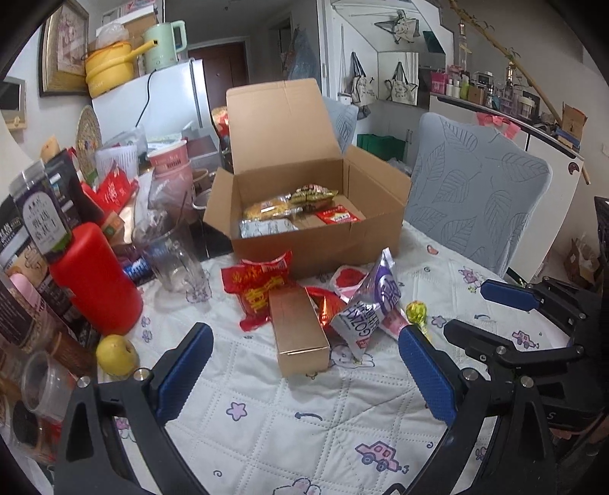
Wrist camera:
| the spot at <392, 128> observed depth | 196 centimeters |
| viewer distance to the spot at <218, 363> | 23 centimeters |
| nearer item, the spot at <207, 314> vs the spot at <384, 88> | The spot at <207, 314> |
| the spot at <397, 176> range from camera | 31 centimeters |
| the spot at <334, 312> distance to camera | 25 centimeters |
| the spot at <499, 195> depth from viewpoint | 45 centimeters |
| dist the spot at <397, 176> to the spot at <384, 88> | 224 centimeters |
